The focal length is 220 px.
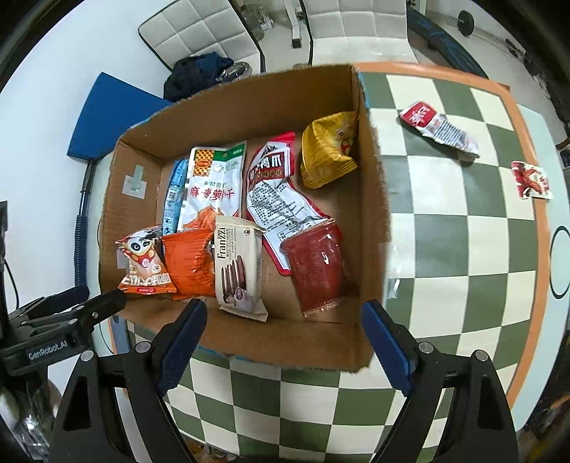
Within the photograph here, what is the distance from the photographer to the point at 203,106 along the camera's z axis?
0.663 ft

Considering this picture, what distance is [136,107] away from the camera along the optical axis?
497mm

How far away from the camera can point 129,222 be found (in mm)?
273

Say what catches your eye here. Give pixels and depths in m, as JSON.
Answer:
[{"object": "checkered mat", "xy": [463, 249], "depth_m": 0.198}]

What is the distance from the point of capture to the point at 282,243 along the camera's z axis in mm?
244

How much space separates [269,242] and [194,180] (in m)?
0.14

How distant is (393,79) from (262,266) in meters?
0.33

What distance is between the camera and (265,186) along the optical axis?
0.23 meters

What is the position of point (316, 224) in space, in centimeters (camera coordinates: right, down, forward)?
(3.6, -1.9, 23.3)

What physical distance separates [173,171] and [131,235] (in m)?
0.11

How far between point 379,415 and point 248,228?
0.999 feet

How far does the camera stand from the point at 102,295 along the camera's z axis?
0.12 meters

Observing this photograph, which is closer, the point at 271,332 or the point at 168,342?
the point at 168,342

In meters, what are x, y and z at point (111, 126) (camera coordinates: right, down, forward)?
(-0.519, -0.348, 0.443)

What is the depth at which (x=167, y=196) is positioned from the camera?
28.2cm

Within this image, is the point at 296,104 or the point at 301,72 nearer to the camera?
the point at 301,72

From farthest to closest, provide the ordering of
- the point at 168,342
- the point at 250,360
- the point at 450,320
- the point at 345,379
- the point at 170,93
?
the point at 170,93, the point at 345,379, the point at 450,320, the point at 250,360, the point at 168,342

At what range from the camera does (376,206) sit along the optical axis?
0.493 feet
